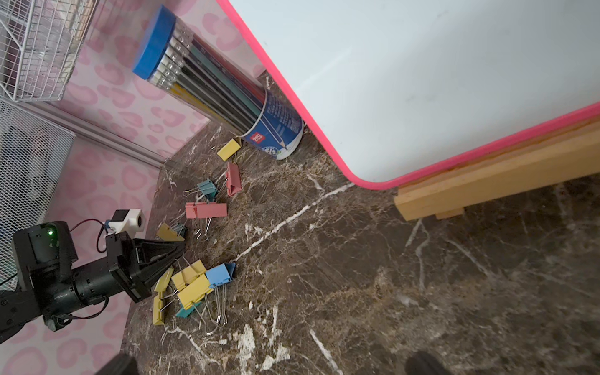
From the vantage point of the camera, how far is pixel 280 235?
0.350 meters

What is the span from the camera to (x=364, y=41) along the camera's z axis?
159mm

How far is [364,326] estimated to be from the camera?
0.790 ft

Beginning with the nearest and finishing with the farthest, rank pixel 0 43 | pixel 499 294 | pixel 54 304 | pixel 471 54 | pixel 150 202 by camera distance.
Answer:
1. pixel 471 54
2. pixel 499 294
3. pixel 54 304
4. pixel 0 43
5. pixel 150 202

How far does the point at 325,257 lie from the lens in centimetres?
29.3

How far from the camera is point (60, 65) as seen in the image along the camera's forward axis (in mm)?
391

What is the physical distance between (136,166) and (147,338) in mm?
477

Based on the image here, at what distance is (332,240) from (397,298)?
0.084 meters

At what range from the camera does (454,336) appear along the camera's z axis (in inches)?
7.86

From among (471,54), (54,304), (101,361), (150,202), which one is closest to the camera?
(471,54)

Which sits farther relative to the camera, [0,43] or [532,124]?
[0,43]

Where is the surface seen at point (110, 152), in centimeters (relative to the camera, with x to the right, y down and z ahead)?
(-53.9, -9.3, 74.2)

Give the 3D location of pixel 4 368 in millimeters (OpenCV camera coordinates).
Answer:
(-592, 337, 469)

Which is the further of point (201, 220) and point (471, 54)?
point (201, 220)

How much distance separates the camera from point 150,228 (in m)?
0.695

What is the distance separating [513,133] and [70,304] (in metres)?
0.504

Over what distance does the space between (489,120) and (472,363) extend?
0.463 feet

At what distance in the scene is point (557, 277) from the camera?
18.0 cm

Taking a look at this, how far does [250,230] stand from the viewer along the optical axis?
0.394 meters

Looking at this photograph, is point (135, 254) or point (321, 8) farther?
point (135, 254)

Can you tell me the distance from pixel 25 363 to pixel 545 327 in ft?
2.704

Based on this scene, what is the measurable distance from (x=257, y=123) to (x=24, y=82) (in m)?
0.364

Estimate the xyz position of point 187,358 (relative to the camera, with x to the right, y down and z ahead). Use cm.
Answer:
(-17.3, 24.5, 39.5)
